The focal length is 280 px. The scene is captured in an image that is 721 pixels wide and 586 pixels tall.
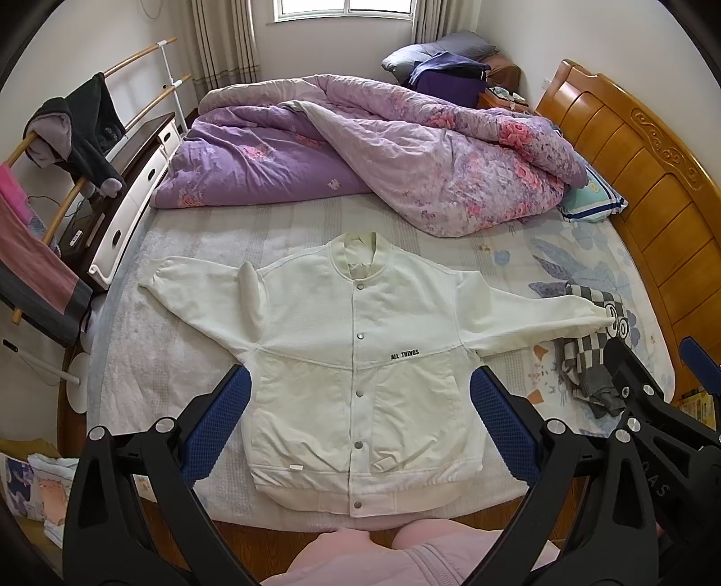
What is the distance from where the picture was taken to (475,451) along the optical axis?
495mm

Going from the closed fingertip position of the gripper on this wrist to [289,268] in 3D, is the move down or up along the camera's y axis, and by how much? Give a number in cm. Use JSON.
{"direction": "up", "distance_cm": 10.2}

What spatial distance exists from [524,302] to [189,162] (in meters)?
1.268

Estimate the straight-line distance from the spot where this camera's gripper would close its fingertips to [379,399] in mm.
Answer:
500

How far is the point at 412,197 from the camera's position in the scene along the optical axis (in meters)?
0.813

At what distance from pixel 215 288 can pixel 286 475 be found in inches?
20.34

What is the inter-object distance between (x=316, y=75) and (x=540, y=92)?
1.637m

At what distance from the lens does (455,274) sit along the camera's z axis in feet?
2.474

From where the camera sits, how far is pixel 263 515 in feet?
1.466

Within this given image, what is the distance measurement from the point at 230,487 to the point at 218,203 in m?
0.863

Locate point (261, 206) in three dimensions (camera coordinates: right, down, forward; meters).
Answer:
(-0.338, -0.291, 0.859)

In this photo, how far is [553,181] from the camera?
32.18 inches

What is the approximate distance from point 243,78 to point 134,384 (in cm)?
312.4

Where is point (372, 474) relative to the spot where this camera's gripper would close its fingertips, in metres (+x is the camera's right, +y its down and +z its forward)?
(0.020, 0.341, 0.365)

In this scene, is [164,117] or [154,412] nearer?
[154,412]

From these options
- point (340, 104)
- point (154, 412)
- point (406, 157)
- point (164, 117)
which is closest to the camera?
point (154, 412)

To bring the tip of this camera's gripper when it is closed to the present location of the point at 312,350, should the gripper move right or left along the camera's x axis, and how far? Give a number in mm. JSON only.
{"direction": "left", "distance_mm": 116}

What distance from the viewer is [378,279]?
0.723m

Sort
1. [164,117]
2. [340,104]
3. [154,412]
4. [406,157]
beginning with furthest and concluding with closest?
[164,117], [340,104], [406,157], [154,412]

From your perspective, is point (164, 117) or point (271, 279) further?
point (164, 117)

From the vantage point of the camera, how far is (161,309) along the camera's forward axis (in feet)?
2.160

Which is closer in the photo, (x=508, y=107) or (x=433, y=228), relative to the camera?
(x=433, y=228)

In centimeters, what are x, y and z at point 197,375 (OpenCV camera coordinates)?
(-41.1, 20.3, 58.7)

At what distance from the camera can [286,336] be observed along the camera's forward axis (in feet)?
2.097

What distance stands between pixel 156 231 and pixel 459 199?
1050 mm

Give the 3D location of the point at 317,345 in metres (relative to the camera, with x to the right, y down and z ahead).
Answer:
(-0.105, 0.119, 0.628)

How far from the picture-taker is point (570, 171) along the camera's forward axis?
746 mm
